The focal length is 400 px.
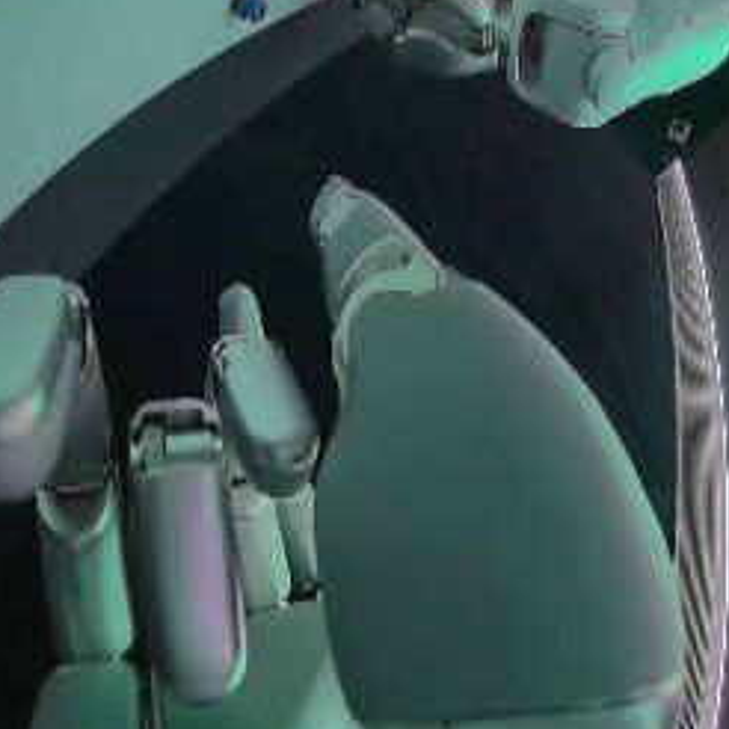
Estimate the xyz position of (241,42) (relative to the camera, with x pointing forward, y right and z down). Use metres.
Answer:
(0.293, -0.104, -0.220)

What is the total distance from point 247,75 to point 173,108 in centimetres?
10.5

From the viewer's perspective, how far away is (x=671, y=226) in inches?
75.83

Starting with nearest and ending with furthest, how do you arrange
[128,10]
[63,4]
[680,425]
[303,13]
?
[63,4]
[128,10]
[303,13]
[680,425]

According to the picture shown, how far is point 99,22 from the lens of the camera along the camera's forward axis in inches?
5.62

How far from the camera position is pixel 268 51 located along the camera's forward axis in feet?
1.138

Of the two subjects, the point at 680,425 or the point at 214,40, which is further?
the point at 680,425

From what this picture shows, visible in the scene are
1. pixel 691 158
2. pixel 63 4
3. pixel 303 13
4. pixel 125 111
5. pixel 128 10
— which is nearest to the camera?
pixel 63 4

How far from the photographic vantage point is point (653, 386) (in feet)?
4.581

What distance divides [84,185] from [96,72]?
0.262 feet

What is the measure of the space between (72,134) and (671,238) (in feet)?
8.615

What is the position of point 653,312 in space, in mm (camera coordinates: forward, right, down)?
(1568, 1322, -189)

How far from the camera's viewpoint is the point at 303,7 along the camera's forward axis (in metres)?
0.341

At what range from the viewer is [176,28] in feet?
0.652

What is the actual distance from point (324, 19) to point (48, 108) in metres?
0.355

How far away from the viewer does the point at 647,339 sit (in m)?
1.468

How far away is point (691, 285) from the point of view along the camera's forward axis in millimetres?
1658

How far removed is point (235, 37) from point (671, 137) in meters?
2.965

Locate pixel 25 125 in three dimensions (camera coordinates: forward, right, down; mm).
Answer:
(138, -161, -92)

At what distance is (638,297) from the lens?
1.520 meters

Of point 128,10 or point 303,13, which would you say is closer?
point 128,10

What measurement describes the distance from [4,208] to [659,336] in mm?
2064
